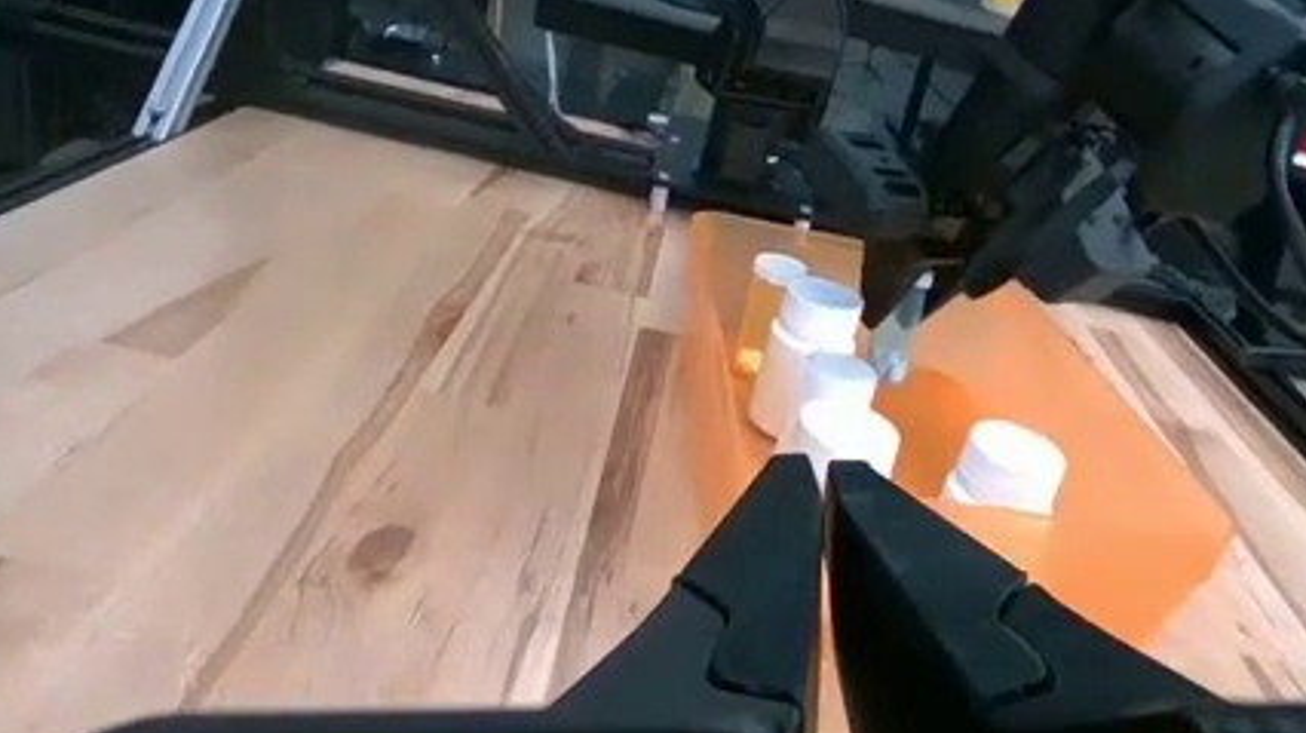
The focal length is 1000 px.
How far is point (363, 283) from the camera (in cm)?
50.8
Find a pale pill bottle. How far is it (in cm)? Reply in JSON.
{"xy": [1010, 473], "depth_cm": 34.4}
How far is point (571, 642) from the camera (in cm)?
31.8
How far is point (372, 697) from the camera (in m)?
0.280
